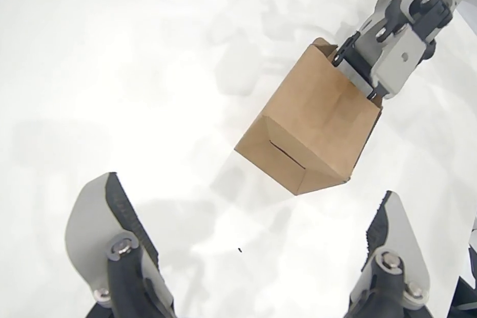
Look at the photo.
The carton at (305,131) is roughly 8.0 centimeters across.
